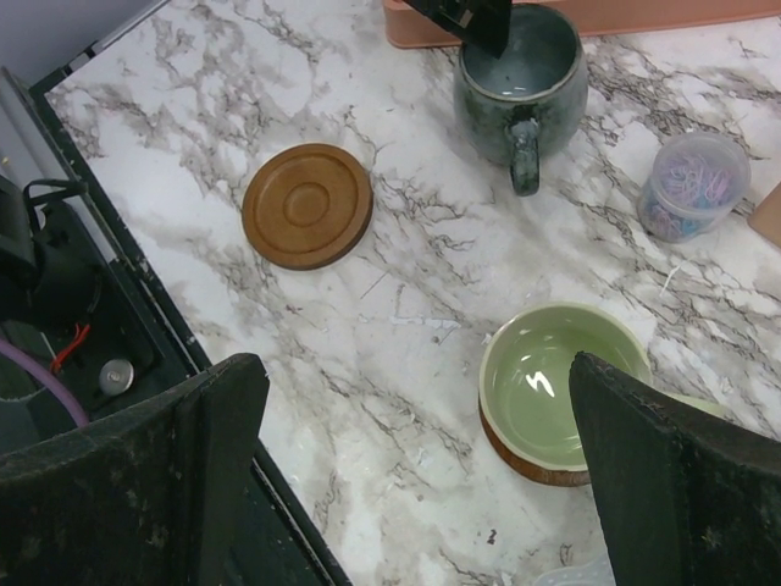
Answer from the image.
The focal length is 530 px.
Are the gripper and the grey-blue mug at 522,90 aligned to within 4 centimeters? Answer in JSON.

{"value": false}

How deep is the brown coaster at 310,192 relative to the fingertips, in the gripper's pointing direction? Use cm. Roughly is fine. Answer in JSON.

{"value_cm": 26}

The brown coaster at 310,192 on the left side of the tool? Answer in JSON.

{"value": true}

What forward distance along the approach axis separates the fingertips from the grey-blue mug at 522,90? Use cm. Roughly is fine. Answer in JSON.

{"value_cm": 26}

